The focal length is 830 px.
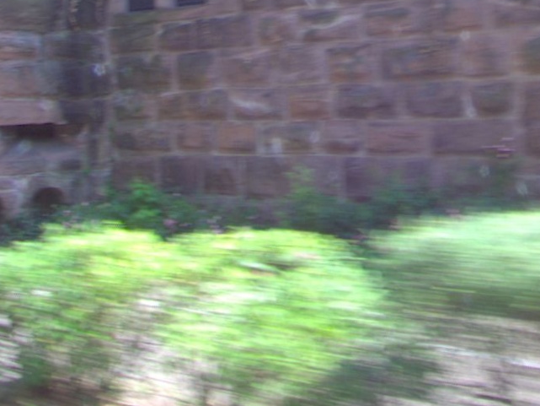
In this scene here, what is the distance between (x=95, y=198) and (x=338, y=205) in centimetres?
391

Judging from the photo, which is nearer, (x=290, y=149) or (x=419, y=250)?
(x=419, y=250)

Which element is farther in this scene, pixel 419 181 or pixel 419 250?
pixel 419 181

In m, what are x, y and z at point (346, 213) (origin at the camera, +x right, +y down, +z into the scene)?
(0.73, 0.10, 7.72)

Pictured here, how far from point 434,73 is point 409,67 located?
0.31 metres

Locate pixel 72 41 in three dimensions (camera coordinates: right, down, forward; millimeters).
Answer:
(-2383, -1907, 10523)

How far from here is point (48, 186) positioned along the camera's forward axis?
1061cm

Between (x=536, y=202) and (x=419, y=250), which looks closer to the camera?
(x=419, y=250)

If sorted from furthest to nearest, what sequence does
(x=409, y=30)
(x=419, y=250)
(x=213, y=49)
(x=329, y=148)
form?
(x=213, y=49), (x=329, y=148), (x=409, y=30), (x=419, y=250)

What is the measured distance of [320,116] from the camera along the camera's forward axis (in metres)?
8.89

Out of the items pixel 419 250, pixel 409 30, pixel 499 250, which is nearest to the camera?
pixel 499 250

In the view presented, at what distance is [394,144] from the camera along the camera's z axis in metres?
8.27

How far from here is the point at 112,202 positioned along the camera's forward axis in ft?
36.2

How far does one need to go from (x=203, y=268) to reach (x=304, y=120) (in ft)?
6.23

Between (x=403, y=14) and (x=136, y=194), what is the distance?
11.2ft

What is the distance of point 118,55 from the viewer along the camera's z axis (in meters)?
10.9

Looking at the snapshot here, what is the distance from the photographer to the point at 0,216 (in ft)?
35.8

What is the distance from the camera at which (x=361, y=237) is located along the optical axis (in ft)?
24.9

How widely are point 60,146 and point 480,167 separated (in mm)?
5637

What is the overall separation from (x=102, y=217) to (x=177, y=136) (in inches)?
64.7

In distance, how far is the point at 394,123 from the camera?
830 centimetres

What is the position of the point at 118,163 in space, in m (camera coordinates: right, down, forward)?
(-1.89, -0.50, 10.99)

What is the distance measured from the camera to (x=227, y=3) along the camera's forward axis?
9.61 metres
